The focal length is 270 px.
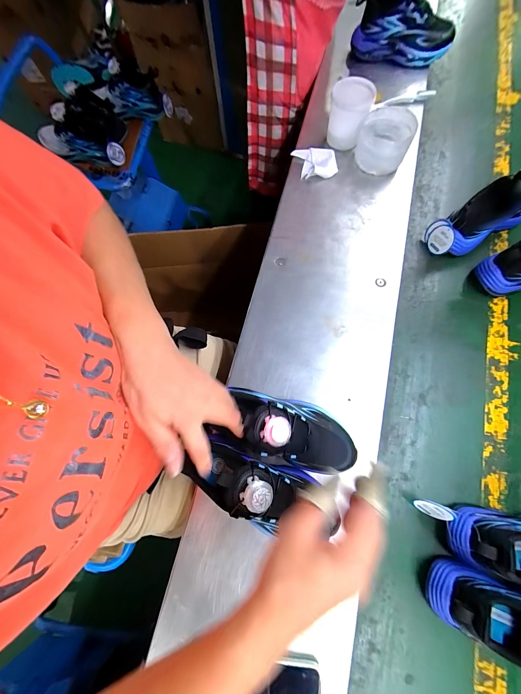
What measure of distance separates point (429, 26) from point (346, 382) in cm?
81.9

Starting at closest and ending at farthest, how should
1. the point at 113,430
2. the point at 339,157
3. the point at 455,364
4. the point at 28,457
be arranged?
1. the point at 28,457
2. the point at 113,430
3. the point at 455,364
4. the point at 339,157

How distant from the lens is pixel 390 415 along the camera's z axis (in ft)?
1.350

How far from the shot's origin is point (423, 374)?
429 mm

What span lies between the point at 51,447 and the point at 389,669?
1.530ft

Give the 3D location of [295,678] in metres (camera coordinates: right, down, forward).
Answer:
(0.041, 0.381, 0.291)

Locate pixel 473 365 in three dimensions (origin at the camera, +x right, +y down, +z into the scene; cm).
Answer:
(34.5, 3.1, 43.4)

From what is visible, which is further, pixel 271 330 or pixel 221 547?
pixel 271 330

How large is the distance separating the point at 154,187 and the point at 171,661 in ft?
4.449

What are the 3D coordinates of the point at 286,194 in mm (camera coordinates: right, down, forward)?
(51, -287, 523)

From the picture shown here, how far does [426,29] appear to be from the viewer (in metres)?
0.623

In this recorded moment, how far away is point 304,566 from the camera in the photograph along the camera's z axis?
7.17 inches

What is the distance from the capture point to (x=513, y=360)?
1.418 feet

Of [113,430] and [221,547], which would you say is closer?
[113,430]

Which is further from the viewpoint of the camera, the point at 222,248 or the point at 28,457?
the point at 222,248

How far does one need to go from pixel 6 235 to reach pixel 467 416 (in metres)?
0.554

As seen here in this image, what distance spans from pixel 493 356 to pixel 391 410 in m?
0.193

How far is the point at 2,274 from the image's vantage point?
155 millimetres

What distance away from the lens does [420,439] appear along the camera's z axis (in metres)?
0.398

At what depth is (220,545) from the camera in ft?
1.132

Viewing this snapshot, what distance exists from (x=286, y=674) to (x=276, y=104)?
98.5 centimetres

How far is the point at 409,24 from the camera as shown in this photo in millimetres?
610

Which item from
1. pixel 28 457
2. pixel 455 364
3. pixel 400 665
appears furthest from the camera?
pixel 455 364
